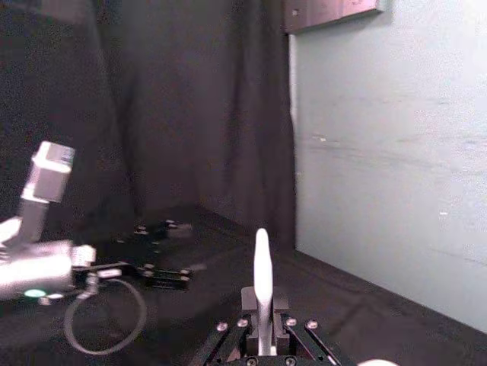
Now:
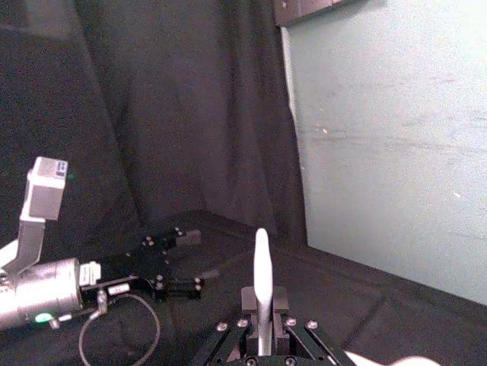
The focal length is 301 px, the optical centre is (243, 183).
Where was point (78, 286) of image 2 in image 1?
[72, 266]
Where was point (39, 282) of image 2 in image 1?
[35, 259]
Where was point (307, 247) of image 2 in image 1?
[294, 250]
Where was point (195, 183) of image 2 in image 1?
[191, 178]
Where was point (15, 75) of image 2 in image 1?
[25, 57]
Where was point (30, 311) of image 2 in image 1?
[24, 286]
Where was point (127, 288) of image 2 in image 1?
[117, 273]
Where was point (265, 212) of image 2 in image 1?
[257, 213]
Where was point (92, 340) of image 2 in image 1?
[79, 319]
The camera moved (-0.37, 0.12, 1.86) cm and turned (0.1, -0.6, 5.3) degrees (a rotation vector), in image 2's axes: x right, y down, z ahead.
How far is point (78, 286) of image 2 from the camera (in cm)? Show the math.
Same point in image 1: (72, 266)
Lens distortion: small
Corrected for the turn = (72, 266) rotated by (-0.1, 0.6, -5.3) degrees = (84, 281)
Shift in x = 84 - 78 = 6 px, too small to triangulate
Depth ≈ 32.6 cm
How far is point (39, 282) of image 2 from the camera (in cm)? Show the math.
Same point in image 1: (35, 259)
Lens distortion: small
Corrected for the turn = (35, 259) rotated by (-0.1, 0.6, -5.3) degrees = (47, 278)
Shift in x = 47 - 39 = 8 px, too small to triangulate
Depth ≈ 30.9 cm
